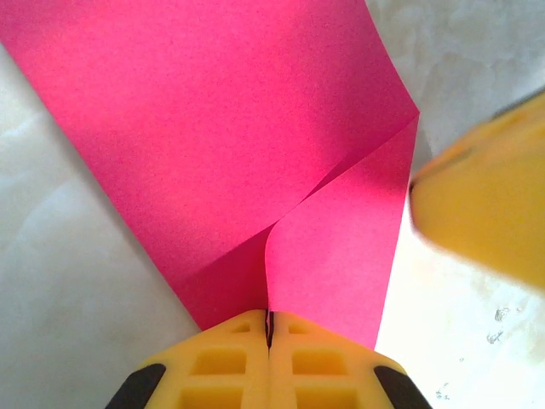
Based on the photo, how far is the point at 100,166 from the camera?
0.075 metres

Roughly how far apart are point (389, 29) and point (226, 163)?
0.075 meters

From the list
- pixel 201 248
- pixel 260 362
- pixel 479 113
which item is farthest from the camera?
pixel 479 113

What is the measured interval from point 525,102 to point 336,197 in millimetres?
56

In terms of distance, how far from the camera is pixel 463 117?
0.131m

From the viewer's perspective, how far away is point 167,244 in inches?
3.23

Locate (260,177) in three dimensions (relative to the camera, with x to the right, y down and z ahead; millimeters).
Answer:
(-2, -8, 93)

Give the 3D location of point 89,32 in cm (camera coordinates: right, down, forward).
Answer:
(-3.9, -3.8, 7.3)

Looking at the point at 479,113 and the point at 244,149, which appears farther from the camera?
the point at 479,113

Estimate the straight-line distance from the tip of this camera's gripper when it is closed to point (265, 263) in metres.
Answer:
0.019

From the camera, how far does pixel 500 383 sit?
15.3cm

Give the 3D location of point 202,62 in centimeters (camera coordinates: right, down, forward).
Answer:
(-1.6, -3.6, 8.4)

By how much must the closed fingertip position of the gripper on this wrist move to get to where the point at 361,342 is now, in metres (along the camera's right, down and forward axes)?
(0.031, 0.011, 0.018)

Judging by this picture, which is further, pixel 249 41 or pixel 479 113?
pixel 479 113

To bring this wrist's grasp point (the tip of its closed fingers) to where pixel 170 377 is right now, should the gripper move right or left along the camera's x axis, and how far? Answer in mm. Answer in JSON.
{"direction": "left", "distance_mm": 18}

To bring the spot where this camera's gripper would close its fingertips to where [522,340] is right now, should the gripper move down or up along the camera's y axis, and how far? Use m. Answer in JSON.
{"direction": "down", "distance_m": 0.030}

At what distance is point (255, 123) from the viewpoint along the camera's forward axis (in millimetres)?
91

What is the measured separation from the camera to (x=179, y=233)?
0.083 metres

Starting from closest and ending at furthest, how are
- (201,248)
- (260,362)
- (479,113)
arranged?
(260,362) < (201,248) < (479,113)

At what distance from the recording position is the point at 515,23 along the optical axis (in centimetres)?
14.4

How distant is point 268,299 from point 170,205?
3.8cm

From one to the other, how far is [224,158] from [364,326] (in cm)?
7.3

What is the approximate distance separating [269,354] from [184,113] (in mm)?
59

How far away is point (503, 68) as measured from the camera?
142 millimetres

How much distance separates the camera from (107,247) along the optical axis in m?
0.077

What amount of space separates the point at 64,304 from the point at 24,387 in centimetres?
1.8
